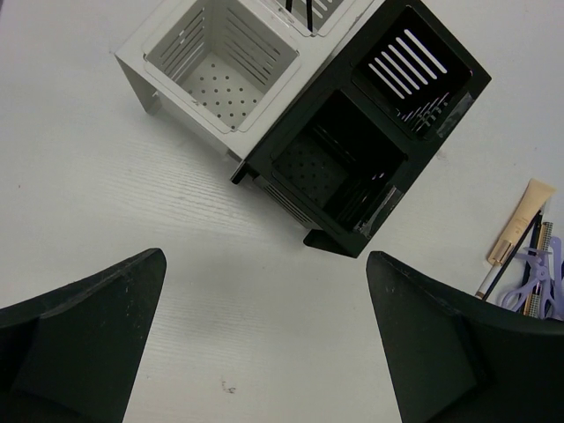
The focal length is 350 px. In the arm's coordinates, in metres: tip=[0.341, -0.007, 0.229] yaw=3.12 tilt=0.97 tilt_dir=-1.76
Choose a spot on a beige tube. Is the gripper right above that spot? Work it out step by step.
Beige tube: at (538, 193)
Going straight down, the gripper lands at: (226, 245)
Error right in the picture ≈ 0.381 m
Error up in the picture ≈ 0.065 m
Picture right, in the arm's axes = (cos(yaw), sin(yaw)) = (cos(3.12), sin(3.12)) = (-1.000, 0.022)
Picture up, in the arm's axes = (-sin(yaw), cos(yaw)) = (-0.022, -1.000)
Move = error right × picture right + error up × picture up = 0.381 × (-1.000, 0.022) + 0.065 × (-0.022, -1.000) = (-0.382, -0.057) m
Goal = tip + move = (0.341, -0.007) + (-0.382, -0.057) = (-0.041, -0.064) m
Length of the move = √((-0.382)² + (-0.057)²) = 0.386 m
Lined up (within 0.02 m)? 0.386 ≥ 0.02, so no
